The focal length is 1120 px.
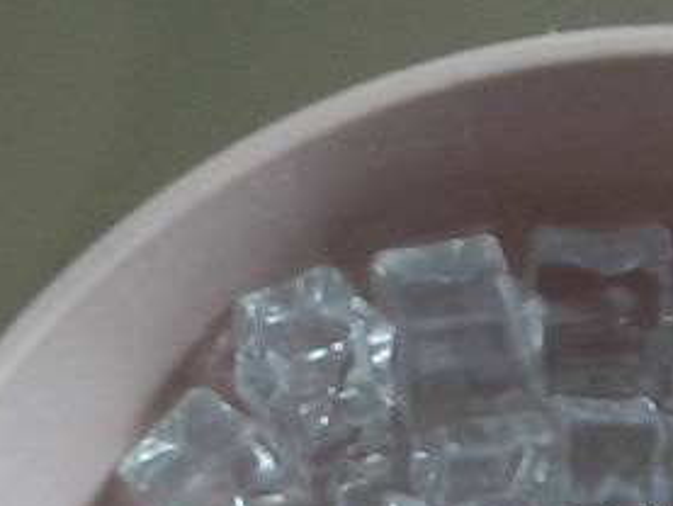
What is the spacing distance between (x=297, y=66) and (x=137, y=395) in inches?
3.48

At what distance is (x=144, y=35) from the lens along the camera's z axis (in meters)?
0.233

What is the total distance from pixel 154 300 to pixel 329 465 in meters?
0.043

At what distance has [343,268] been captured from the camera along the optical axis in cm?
17.1

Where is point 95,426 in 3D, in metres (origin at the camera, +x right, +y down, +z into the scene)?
(-0.034, 0.025, 0.161)

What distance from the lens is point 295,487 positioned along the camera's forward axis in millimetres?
173

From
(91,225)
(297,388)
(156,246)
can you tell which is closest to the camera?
(156,246)

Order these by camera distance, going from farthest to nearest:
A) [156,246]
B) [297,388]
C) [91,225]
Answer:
[91,225] → [297,388] → [156,246]

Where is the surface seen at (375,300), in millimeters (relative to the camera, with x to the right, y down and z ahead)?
(6, 7, 173)

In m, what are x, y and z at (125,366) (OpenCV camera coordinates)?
(-0.029, 0.015, 0.156)

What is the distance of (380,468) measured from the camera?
0.172m

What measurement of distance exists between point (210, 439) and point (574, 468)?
0.183 feet

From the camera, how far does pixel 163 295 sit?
0.148m

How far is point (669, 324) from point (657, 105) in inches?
1.85

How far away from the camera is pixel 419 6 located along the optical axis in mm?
228

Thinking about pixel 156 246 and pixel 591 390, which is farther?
pixel 591 390

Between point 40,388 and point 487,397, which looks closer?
point 40,388

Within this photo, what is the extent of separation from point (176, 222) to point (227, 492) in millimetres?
58

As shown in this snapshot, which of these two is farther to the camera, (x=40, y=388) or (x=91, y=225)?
(x=91, y=225)

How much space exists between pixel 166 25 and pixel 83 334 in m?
0.110

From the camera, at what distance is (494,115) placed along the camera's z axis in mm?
138

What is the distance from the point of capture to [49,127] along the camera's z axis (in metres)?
0.234

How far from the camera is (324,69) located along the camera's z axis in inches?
9.01
